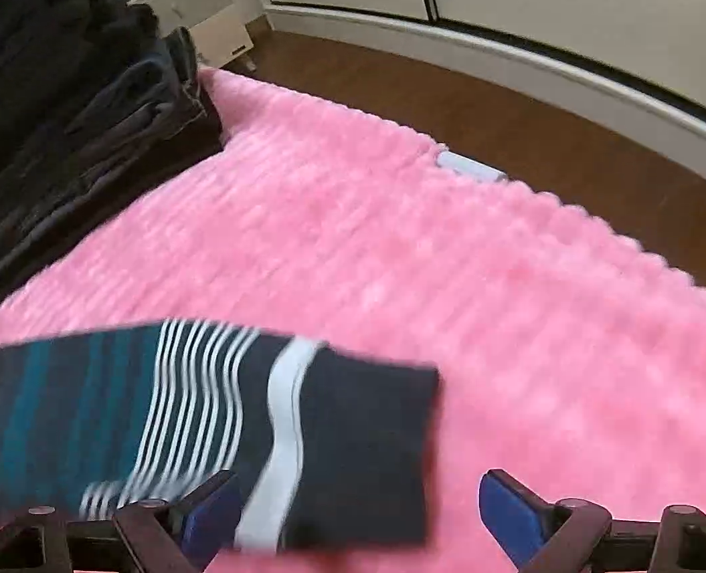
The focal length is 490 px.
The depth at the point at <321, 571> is 20.8 centimetres.
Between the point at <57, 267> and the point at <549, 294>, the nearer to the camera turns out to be the point at <549, 294>.
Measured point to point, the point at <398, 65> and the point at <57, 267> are 154.8 centimetres apart.
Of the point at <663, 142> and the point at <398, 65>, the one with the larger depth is the point at <398, 65>.
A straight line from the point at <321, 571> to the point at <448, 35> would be 165.3 centimetres long.
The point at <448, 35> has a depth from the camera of 149.5 centimetres.
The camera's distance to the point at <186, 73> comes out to 40.4 centimetres.
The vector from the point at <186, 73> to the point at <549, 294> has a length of 35.5 centimetres.
